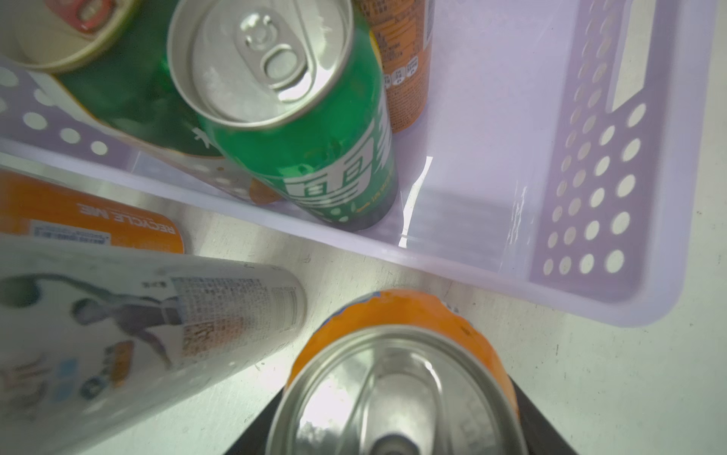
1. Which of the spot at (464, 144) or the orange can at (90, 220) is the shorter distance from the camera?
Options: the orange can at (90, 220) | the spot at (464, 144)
the orange can at (90, 220)
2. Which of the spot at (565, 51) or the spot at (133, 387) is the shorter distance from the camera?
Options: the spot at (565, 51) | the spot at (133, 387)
the spot at (133, 387)
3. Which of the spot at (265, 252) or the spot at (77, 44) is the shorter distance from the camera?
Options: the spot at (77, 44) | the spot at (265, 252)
the spot at (77, 44)
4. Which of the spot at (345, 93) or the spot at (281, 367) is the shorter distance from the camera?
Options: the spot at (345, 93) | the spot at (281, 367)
the spot at (345, 93)
